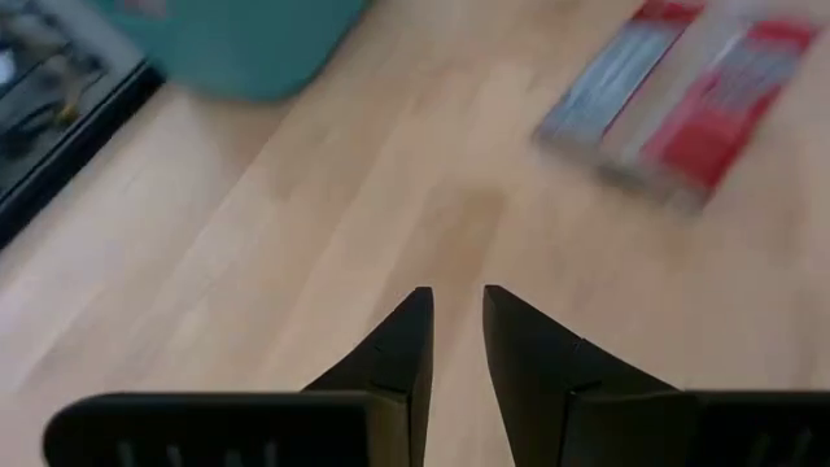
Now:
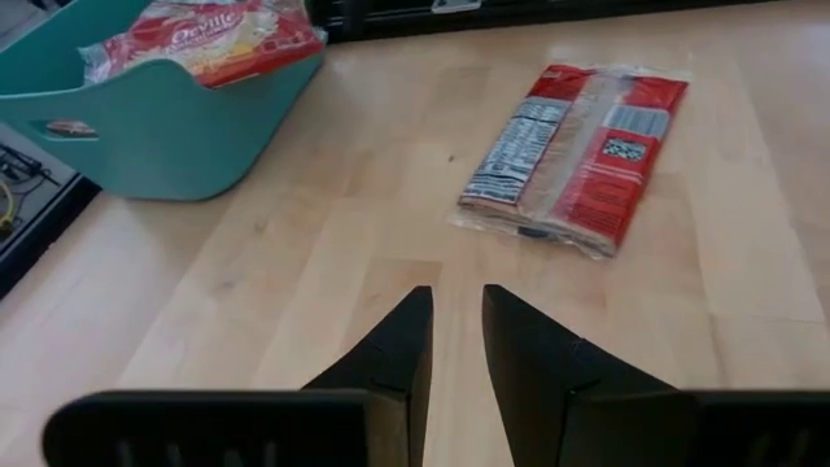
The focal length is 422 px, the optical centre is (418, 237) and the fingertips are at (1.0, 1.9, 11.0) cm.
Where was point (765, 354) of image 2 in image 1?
out of view
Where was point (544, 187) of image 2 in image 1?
[634, 124]
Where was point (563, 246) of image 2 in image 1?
[644, 191]
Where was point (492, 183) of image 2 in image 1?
[574, 116]
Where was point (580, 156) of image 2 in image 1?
[681, 95]
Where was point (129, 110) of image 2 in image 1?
out of view
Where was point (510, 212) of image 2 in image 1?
[591, 148]
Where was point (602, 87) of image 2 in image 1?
[713, 27]
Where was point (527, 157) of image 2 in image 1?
[618, 91]
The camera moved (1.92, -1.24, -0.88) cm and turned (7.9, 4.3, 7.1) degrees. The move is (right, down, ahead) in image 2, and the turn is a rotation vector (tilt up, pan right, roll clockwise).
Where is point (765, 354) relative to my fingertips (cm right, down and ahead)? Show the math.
Match in image 1: out of view, so can't triangulate
Depth ≈ 19.0 cm
Right of the camera ≈ 15.9 cm
Down from the camera ≈ 5.3 cm
Offset = (right, down, depth) − fingertips = (15.9, 5.3, 19.0) − (1.0, 1.9, 11.0) = (14.9, 3.4, 8.0) cm
Would the fingertips close on that exact spot? no
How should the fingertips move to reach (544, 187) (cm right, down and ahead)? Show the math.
Match in image 1: (634, 124)
Lens distortion: small
Corrected for the turn = (634, 124) rotated by (-7.9, -4.3, -7.1) degrees = (579, 165)
Parallax in x = 579 − 544 = 35 px
Pixels from centre = 579 − 418 = 161 px
Depth = (focal length × move right − pixels from centre × move ahead) ÷ parallax = (422 × 1.92 − 161 × (-0.88)) ÷ 35 = (810.24 − (-141.68)) ÷ 35 = 951.92 ÷ 35 = 27.2 cm
Right of the camera = (x − centre x) × depth ÷ focal length = (544 − 418) × 27.2 ÷ 422 = 8.1 cm
Down from the camera = (y − centre y) × depth ÷ focal length = (187 − 237) × 27.2 ÷ 422 = -3.2 cm
Offset = (right, down, depth) − fingertips = (8.1, -3.2, 27.2) − (1.0, 1.9, 11.0) = (7.1, -5.1, 16.2) cm
Would the fingertips close on that exact spot? no
